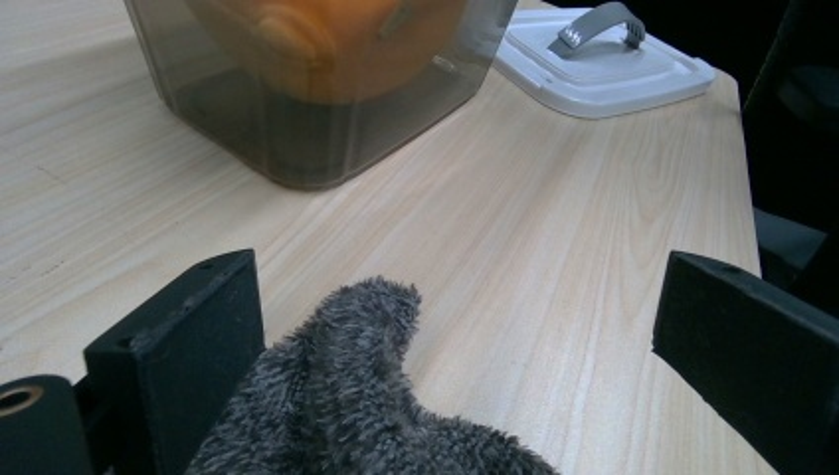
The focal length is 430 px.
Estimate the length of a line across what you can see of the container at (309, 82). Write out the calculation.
True span ≈ 18.7 cm
Edge pixels: (161, 95), (471, 95)
Span in pixels = 471 - 161 = 310 px
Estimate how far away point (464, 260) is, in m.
0.208
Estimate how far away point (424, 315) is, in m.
0.182
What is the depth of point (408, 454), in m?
0.099
